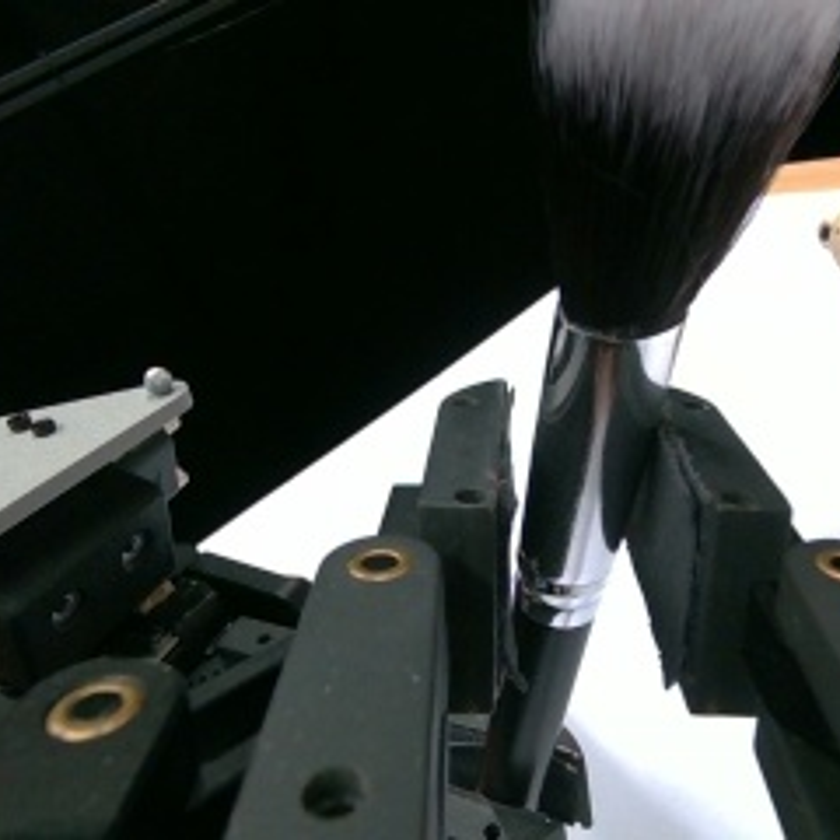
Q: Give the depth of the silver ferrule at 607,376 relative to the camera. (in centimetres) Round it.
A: 8 centimetres
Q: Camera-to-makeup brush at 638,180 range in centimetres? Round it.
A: 7 centimetres
